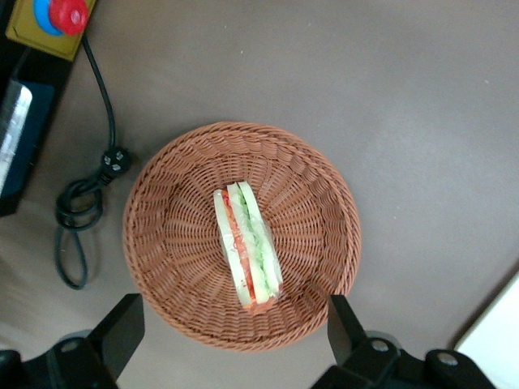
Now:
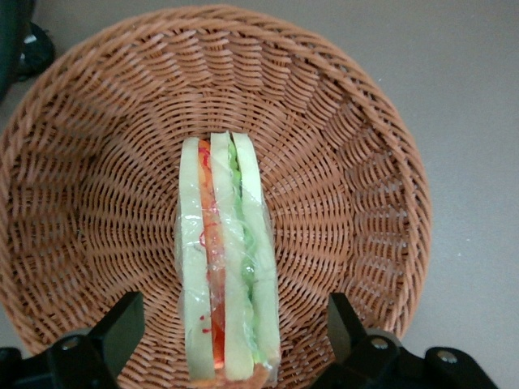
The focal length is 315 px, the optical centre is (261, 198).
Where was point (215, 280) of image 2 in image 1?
[244, 263]
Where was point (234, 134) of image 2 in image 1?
[239, 183]
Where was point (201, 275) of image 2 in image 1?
[237, 262]
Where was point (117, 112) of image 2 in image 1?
[173, 182]
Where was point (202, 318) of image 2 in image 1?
[242, 280]
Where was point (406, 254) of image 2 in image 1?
[346, 228]
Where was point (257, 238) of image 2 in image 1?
[261, 239]
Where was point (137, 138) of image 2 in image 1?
[187, 194]
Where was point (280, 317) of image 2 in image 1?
[291, 277]
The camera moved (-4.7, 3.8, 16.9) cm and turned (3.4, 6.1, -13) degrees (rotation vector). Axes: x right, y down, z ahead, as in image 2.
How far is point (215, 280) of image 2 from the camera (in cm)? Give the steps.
Match in image 1: (244, 263)
Lens distortion: small
Without the rotation = (244, 263) rotated by (-3.4, -6.1, 13) degrees = (193, 274)
Shift in x = 193 - 215 = -22 px
Pixels from centre = 193 - 261 = -68 px
Depth = (focal length × move right - pixels from centre × move ahead) / shift = (315 × (-4.7) - (-68) × 16.9) / (-22) = (-1480.5 - (-1149.2)) / (-22) = -331.3 / (-22) = 15.1 cm
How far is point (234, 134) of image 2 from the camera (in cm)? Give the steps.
Match in image 1: (239, 183)
Lens distortion: small
Without the rotation = (239, 183) rotated by (-3.4, -6.1, 13) degrees = (207, 193)
Shift in y = 193 - 134 = 59 px
Pixels from centre = 193 - 198 = -5 px
Depth = (focal length × move down - pixels from centre × move ahead) / shift = (315 × 3.8 - (-5) × 16.9) / 59 = (1197 - (-84.5)) / 59 = 1281.5 / 59 = 21.7 cm
